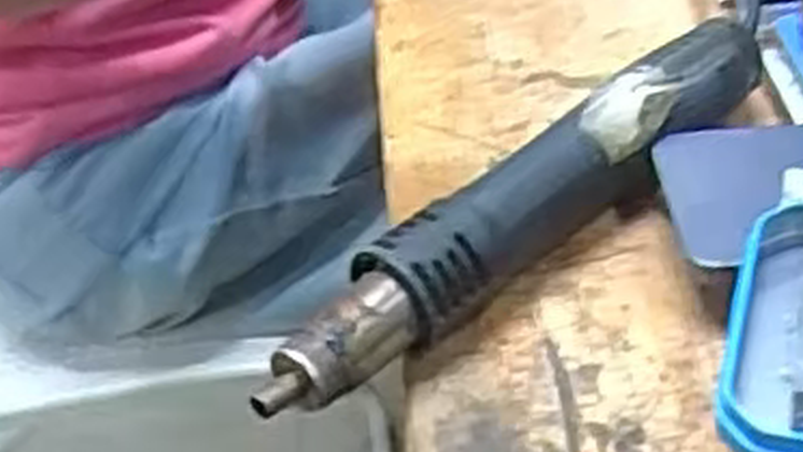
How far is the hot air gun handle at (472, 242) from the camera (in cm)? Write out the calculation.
Opposite edges: (249, 401), (758, 52)
Physical size: about 20.2 cm
Size in the image = sqrt((758 - 249)^2 + (401 - 52)^2) = 617 px
Focal length: about 1290 px
Distance = focal length * physical size / size in the image = 1290 * 20.2 / 617 = 42.2 cm
